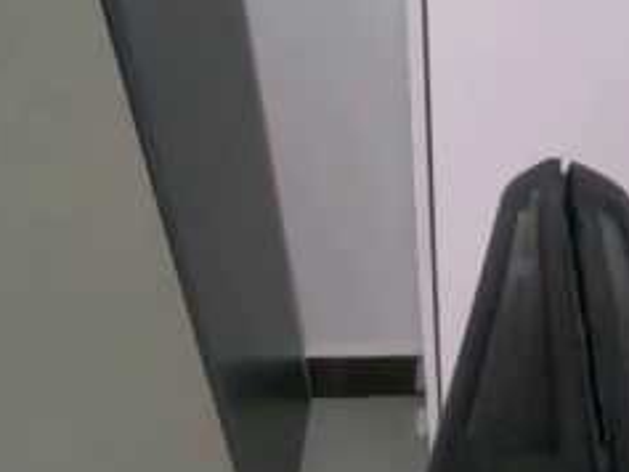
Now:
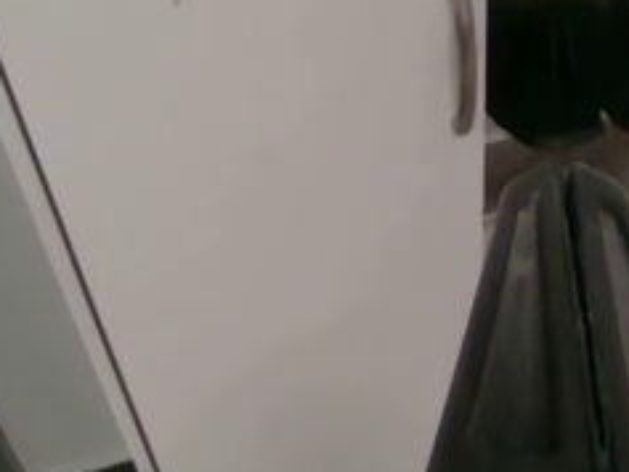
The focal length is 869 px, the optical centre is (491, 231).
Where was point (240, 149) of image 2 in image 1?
[586, 76]
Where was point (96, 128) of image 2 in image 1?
[480, 36]
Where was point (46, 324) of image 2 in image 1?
[355, 219]
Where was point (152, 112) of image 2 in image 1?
[526, 30]
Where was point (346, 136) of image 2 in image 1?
out of view
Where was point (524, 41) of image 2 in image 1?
out of view
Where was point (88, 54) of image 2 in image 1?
out of view
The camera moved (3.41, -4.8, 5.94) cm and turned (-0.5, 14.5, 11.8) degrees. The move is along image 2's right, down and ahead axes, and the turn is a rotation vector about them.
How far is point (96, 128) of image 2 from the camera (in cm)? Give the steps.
Match in image 1: (480, 36)
Lens distortion: small
With the camera's turn undone = (480, 36) rotated by (0.5, -14.5, -11.8) degrees = (213, 50)
Shift in x = 213 - 96 = 117 px
Pixels from centre = 213 - 491 = -278 px
Depth = (focal length * move right - pixels from centre * move ahead) / shift = (869 * 3.41 - (-278) * 5.94) / 117 = (2963.29 - (-1651.32)) / 117 = 4614.61 / 117 = 39.4 cm
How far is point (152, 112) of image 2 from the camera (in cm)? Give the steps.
Match in image 1: (526, 30)
Lens distortion: small
With the camera's turn undone = (526, 30) rotated by (0.5, -14.5, -11.8) degrees = (260, 36)
Shift in x = 260 - 152 = 108 px
Pixels from centre = 260 - 491 = -231 px
Depth = (focal length * move right - pixels from centre * move ahead) / shift = (869 * 3.41 - (-231) * 5.94) / 108 = (2963.29 - (-1372.14)) / 108 = 4335.43 / 108 = 40.1 cm
